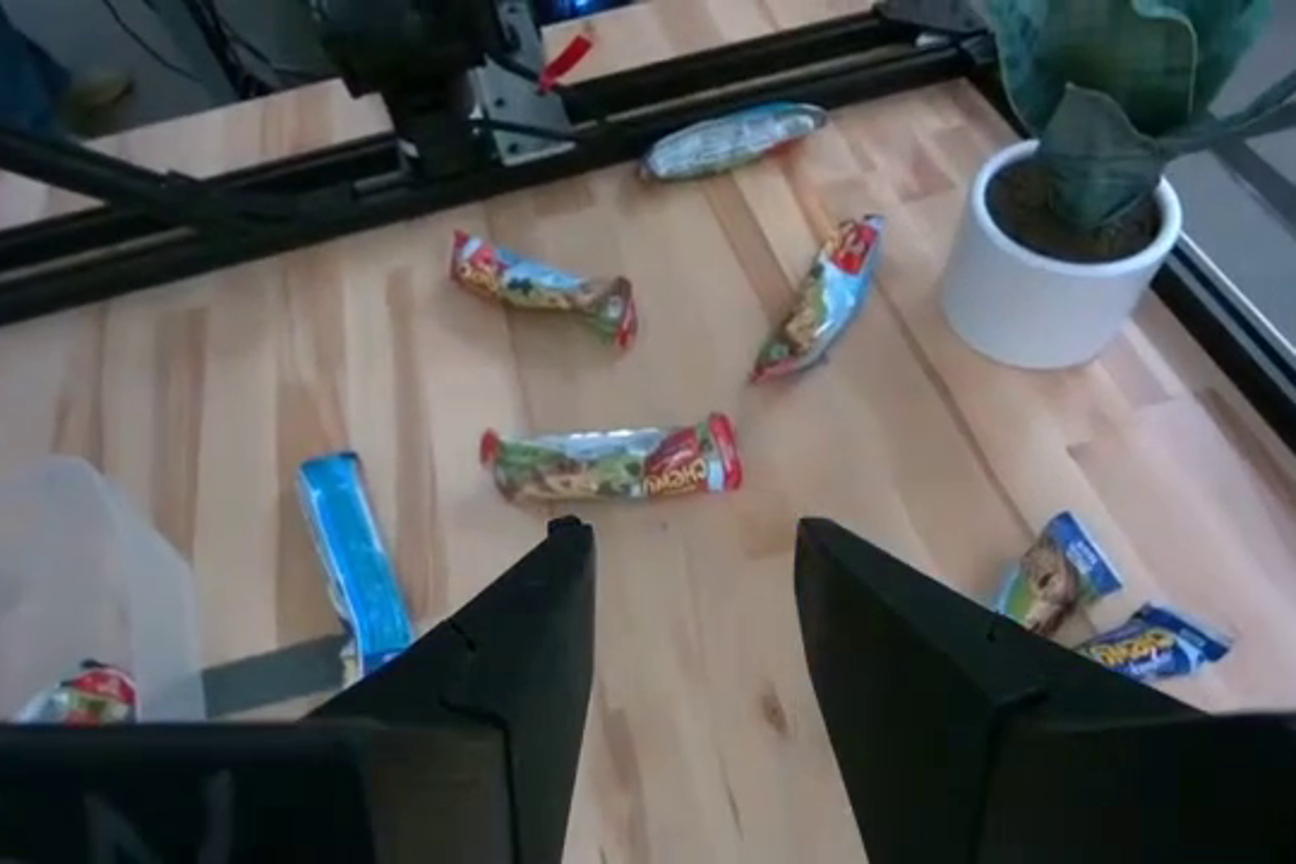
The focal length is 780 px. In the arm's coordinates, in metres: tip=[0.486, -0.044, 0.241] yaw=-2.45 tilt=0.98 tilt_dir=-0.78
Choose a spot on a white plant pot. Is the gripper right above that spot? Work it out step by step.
White plant pot: pixel (1064, 277)
Where the gripper would land: (757, 830)
Error right in the image ≈ 0.160 m
Error up in the image ≈ 0.212 m
Image right, in the arm's axes = (cos(yaw), sin(yaw)) = (cos(-2.45), sin(-2.45)) = (-0.770, -0.638)
Image up, in the arm's axes = (-sin(yaw), cos(yaw)) = (0.638, -0.770)
Move = error right * image right + error up * image up = 0.160 * (-0.770, -0.638) + 0.212 * (0.638, -0.770) = (0.012, -0.265) m
New position = tip + move = (0.486, -0.044) + (0.012, -0.265) = (0.498, -0.309) m
Length of the move = sqrt(0.012^2 + (-0.265)^2) = 0.265 m
Lined up (within 0.02 m)? 0.265 >= 0.02, so no
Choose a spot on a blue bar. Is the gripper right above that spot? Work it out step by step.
Blue bar: pixel (356, 558)
Where the gripper would land: (757, 830)
Error right in the image ≈ -0.176 m
Error up in the image ≈ 0.114 m
Image right, in the arm's axes = (cos(yaw), sin(yaw)) = (cos(-2.45), sin(-2.45)) = (-0.770, -0.638)
Image up, in the arm's axes = (-sin(yaw), cos(yaw)) = (0.638, -0.770)
Move = error right * image right + error up * image up = -0.176 * (-0.770, -0.638) + 0.114 * (0.638, -0.770) = (0.208, 0.025) m
New position = tip + move = (0.486, -0.044) + (0.208, 0.025) = (0.694, -0.019) m
Length of the move = sqrt(0.208^2 + 0.025^2) = 0.209 m
Lined up (within 0.02 m)? 0.209 >= 0.02, so no
